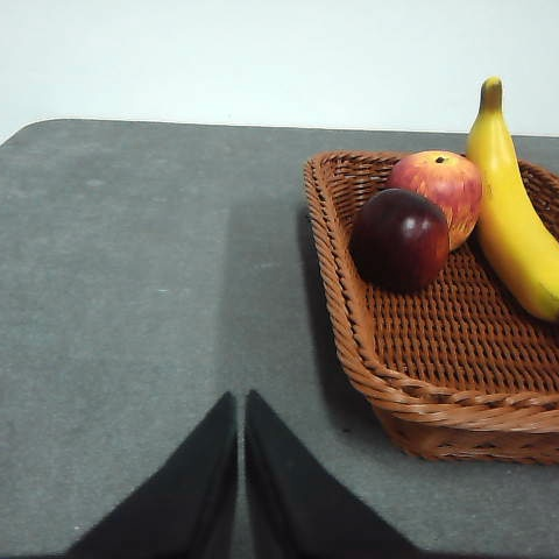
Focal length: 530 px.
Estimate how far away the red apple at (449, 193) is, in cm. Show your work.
Physical size ≈ 6.7 cm
Edge pixels: (411, 153), (476, 221)
Size in the image = sqrt((476 - 411)^2 + (221 - 153)^2) = 94 px
Distance = focal length * physical size / size in the image = 530 * 6.7 / 94 = 37.8 cm
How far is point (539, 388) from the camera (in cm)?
28.6
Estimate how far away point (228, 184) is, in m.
0.526
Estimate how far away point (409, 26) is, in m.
0.629
